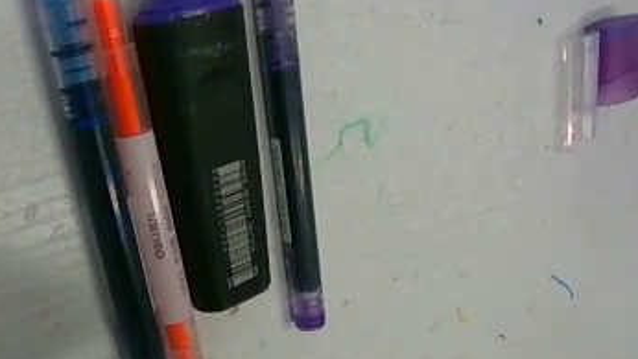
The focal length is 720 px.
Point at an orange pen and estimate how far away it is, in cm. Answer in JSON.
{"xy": [139, 186], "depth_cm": 16.8}
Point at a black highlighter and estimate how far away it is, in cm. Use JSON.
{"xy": [205, 150], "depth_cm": 17.0}
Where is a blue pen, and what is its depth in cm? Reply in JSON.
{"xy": [89, 150], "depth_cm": 16.0}
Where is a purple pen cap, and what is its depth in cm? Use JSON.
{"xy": [618, 57], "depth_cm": 27.5}
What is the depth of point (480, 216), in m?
0.265
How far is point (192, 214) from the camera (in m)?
0.177
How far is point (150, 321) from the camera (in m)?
0.180
